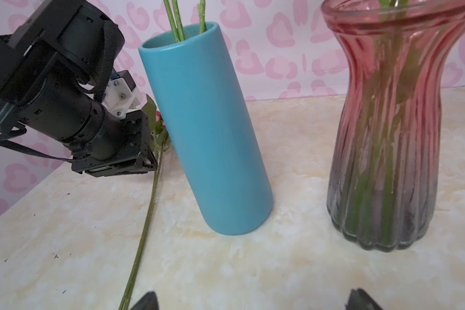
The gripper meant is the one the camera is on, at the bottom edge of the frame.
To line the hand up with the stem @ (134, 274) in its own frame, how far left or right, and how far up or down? left by 14.5 centimetres / down by 15.9 centimetres
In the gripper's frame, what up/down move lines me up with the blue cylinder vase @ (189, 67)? up by 6.8 centimetres
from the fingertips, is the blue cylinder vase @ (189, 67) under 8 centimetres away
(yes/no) no
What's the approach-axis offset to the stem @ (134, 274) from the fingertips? 15.2 centimetres
